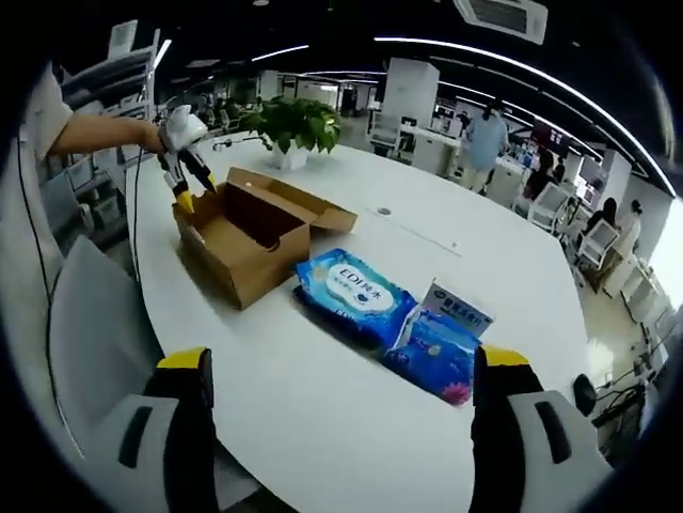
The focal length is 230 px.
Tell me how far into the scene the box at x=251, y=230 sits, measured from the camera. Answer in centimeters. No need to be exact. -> 47 cm
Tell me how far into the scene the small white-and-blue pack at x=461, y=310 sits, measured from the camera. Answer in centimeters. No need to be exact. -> 30 cm
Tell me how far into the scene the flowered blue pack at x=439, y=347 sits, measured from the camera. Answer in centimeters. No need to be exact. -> 24 cm
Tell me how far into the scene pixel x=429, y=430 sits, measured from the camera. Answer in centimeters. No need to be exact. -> 20 cm
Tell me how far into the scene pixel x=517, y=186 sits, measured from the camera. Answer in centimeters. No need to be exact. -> 212 cm
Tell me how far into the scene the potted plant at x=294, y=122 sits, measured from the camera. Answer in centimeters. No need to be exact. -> 67 cm
